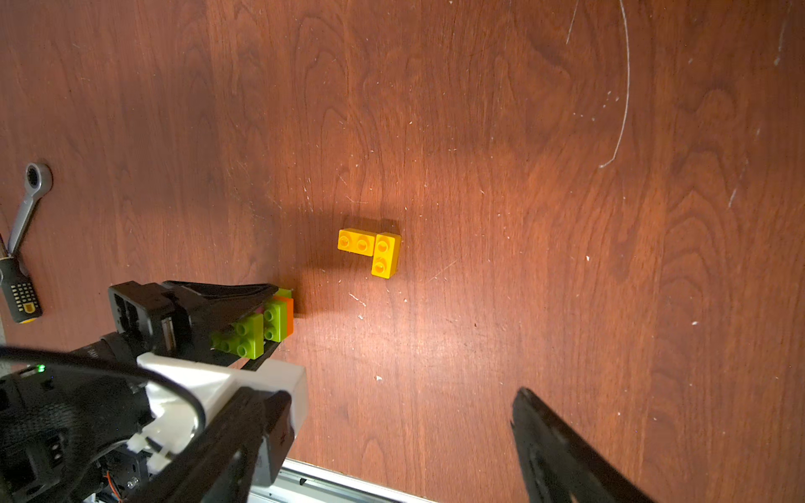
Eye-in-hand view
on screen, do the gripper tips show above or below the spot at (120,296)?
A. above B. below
B.
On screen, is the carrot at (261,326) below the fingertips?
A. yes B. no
B.
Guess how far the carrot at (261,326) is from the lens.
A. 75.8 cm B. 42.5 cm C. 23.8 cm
C.
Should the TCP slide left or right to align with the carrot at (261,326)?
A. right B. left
B.
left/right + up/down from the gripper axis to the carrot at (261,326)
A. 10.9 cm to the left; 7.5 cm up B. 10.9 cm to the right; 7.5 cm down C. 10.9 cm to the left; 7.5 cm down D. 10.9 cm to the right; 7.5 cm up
C.
